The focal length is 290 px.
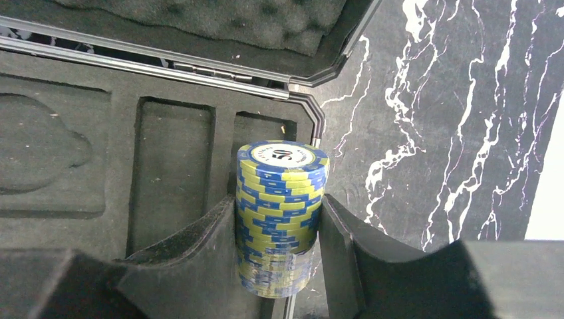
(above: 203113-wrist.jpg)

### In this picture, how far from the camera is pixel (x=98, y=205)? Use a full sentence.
Seen from the camera, pixel (x=98, y=205) lies at a depth of 158 millimeters.

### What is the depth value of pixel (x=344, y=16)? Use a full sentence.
From where the picture was taken, pixel (x=344, y=16) is about 156 millimeters away.

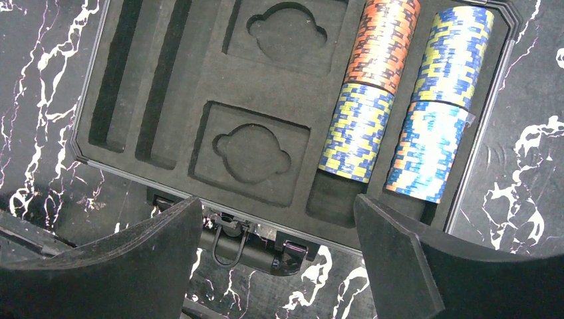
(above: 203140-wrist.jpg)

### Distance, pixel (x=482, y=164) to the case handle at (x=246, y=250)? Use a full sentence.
The actual distance between pixel (x=482, y=164) and the case handle at (x=246, y=250) is close to 224 millimeters.

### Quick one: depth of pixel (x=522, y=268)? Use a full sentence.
The distance from the camera to pixel (x=522, y=268) is 45 millimeters.

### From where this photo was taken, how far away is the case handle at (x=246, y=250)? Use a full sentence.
Measured from the camera, the case handle at (x=246, y=250) is 266 millimeters away.

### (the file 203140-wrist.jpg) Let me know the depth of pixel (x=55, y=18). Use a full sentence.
From the look of it, pixel (x=55, y=18) is 327 millimeters from the camera.

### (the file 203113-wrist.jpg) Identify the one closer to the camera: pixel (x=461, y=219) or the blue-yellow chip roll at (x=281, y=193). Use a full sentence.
Of pixel (x=461, y=219) and the blue-yellow chip roll at (x=281, y=193), the lower depth value goes to the blue-yellow chip roll at (x=281, y=193).

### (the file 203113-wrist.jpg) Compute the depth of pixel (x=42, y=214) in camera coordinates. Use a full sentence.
Pixel (x=42, y=214) appears at a camera distance of 146 millimeters.

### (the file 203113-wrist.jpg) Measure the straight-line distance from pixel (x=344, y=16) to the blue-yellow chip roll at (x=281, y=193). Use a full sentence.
The actual distance between pixel (x=344, y=16) and the blue-yellow chip roll at (x=281, y=193) is close to 106 millimeters.

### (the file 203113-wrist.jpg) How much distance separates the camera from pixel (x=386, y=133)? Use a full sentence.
The depth of pixel (x=386, y=133) is 268 millimeters.

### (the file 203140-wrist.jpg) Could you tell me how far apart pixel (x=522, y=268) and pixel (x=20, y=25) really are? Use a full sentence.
The Euclidean distance from pixel (x=522, y=268) to pixel (x=20, y=25) measures 485 millimeters.

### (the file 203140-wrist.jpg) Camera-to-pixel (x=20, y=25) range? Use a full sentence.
Measured from the camera, pixel (x=20, y=25) is 335 millimeters away.

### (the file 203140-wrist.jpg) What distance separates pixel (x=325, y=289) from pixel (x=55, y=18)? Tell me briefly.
Straight-line distance, pixel (x=325, y=289) to pixel (x=55, y=18): 419 millimeters.

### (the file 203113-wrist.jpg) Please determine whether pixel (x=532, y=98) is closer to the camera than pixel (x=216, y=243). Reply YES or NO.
NO

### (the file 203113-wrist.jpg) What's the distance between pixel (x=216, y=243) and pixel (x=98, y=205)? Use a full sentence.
A straight line from pixel (x=216, y=243) to pixel (x=98, y=205) would be 102 millimeters long.

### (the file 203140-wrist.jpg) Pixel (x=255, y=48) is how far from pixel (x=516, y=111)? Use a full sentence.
The Euclidean distance from pixel (x=516, y=111) to pixel (x=255, y=48) measures 232 millimeters.

